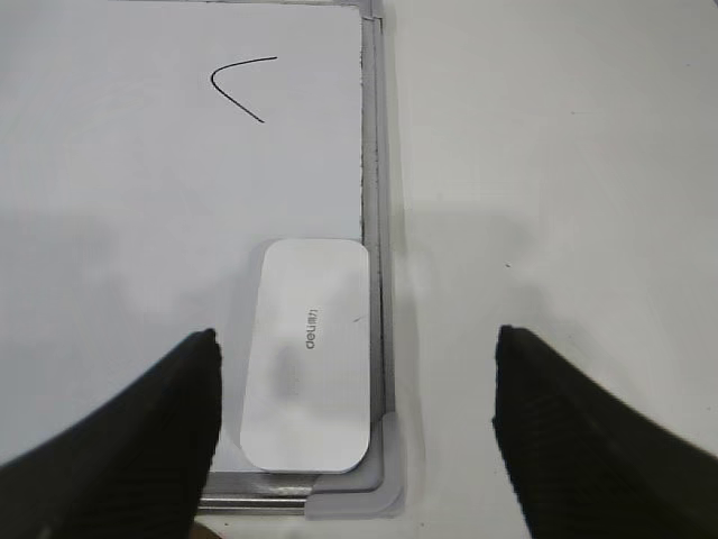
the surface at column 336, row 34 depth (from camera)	48.3 cm.
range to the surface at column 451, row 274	35.5 cm.
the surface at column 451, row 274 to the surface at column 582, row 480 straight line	27.7 cm.
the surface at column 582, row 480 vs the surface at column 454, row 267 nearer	The surface at column 582, row 480.
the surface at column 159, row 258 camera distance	34.9 cm.
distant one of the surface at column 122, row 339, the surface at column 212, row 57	The surface at column 212, row 57.
